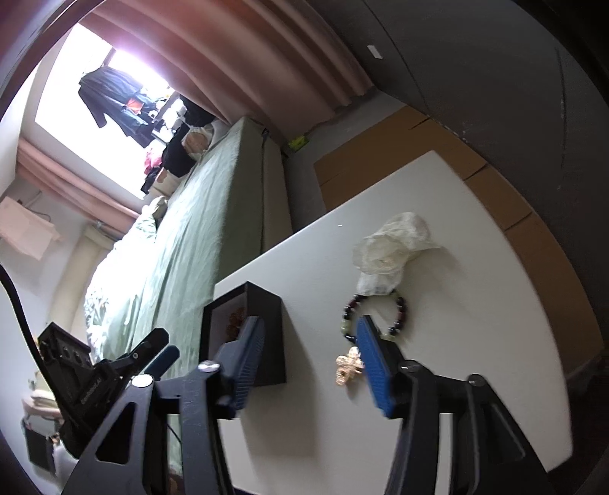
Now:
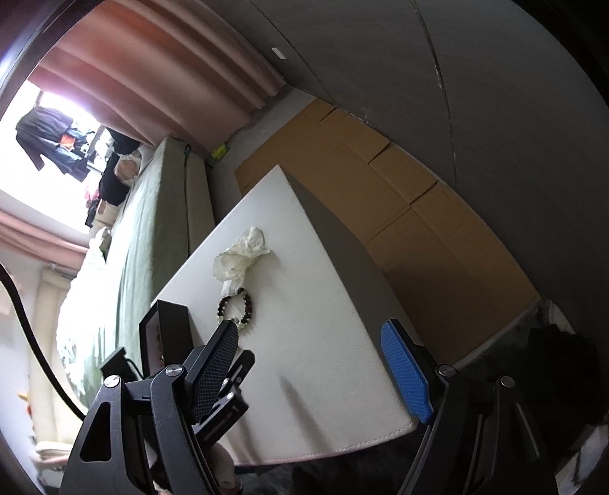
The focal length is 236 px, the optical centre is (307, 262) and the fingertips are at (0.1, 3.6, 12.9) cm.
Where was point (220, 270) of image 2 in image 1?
[364, 259]
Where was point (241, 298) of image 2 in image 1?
[390, 301]
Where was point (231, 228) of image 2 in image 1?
[361, 214]
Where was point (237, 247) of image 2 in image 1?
[398, 232]
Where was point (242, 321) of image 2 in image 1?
[390, 332]
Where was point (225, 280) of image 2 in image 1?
[370, 273]
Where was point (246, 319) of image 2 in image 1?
[396, 329]
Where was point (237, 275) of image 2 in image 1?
[394, 270]
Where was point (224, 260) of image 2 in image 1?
[375, 246]
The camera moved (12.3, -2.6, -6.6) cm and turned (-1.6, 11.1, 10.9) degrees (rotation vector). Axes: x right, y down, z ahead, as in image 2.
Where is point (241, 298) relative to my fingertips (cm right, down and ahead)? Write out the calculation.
Match in image 1: (390, 301)
Lens distortion: small
Corrected for the turn = (390, 301) rotated by (1.6, -11.1, -10.9) degrees = (346, 281)
Shift in x = 346 - 241 = 105 px
Pixels from centre = 346 - 307 = 39 px
Depth = (focal length * move right - pixels from centre * move ahead) / shift = (236 * 12.3 - 39 * (-6.6)) / 105 = (2902.8 - (-257.4)) / 105 = 3160.2 / 105 = 30.1 cm
Right of the camera ~ -8.7 cm
Down from the camera ~ 4.8 cm
From the fingertips = (right, down, depth) - fingertips = (-8.7, 4.8, 30.1) - (0.1, 3.6, 12.9) = (-8.8, 1.2, 17.2) cm
Is that point where the fingertips would close? no
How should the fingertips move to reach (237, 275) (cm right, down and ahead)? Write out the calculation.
Match in image 1: (394, 270)
Lens distortion: small
Corrected for the turn = (394, 270) rotated by (1.6, -11.1, -10.9) degrees = (345, 252)
Shift in x = 345 - 237 = 108 px
Pixels from centre = 345 - 307 = 38 px
Depth = (focal length * move right - pixels from centre * move ahead) / shift = (236 * 12.3 - 38 * (-6.6)) / 108 = (2902.8 - (-250.8)) / 108 = 3153.6 / 108 = 29.2 cm
Right of the camera ~ -8.9 cm
Down from the camera ~ 1.8 cm
From the fingertips = (right, down, depth) - fingertips = (-8.9, 1.8, 29.2) - (0.1, 3.6, 12.9) = (-9.0, -1.8, 16.3) cm
Is that point where the fingertips would close? no
